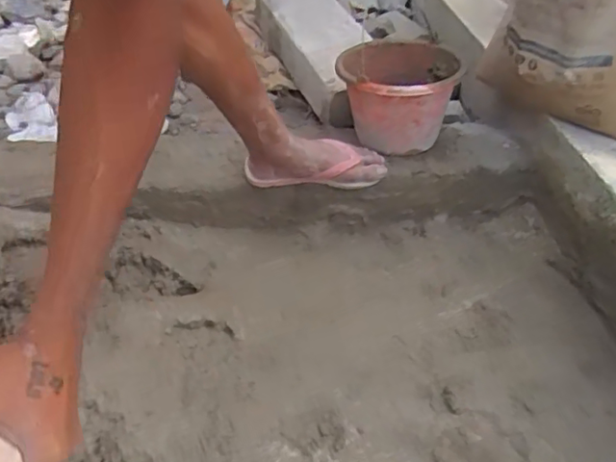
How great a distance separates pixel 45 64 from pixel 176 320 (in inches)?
37.75

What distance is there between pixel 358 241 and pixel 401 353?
0.832 feet

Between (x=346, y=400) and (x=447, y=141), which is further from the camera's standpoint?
(x=447, y=141)

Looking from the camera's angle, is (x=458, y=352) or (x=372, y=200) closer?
(x=458, y=352)

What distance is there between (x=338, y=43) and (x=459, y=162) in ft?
1.554

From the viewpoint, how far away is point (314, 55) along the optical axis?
1294 mm

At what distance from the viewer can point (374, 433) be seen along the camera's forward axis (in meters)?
0.792

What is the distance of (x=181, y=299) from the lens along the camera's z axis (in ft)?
2.869

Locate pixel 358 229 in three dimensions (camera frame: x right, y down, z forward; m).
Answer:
(0.095, -0.003, 1.107)

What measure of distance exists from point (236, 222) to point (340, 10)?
2.367 feet

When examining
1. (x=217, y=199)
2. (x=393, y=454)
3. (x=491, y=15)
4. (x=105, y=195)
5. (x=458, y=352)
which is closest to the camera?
(x=105, y=195)

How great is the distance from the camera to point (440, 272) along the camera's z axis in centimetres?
104.2

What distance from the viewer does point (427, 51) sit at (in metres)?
1.157

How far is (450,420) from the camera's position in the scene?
0.806 meters

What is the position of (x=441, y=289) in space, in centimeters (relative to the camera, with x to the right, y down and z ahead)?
(22.8, 10.0, 101.3)

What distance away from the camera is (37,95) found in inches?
53.03

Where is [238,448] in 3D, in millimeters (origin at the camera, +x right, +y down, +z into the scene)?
(-89, 276, 751)

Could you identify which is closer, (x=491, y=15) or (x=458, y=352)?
(x=458, y=352)

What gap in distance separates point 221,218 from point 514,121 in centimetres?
58.0

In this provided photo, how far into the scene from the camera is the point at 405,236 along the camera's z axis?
109.7cm

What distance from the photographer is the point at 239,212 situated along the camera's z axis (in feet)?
3.443

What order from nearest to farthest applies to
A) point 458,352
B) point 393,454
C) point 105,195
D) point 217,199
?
point 105,195, point 393,454, point 458,352, point 217,199

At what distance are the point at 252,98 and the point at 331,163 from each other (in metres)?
0.194
